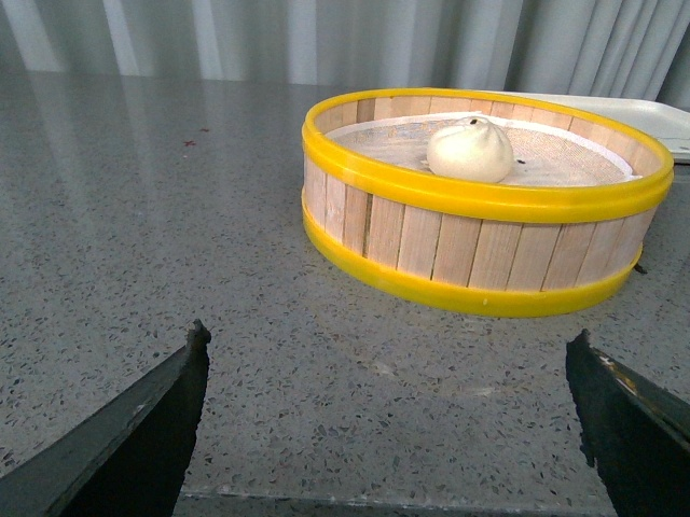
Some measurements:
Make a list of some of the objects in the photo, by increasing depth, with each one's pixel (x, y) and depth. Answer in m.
1. round wooden steamer basket: [444, 243]; 0.201 m
2. white steamed bun: [473, 149]; 0.275 m
3. white tray: [670, 125]; 0.593 m

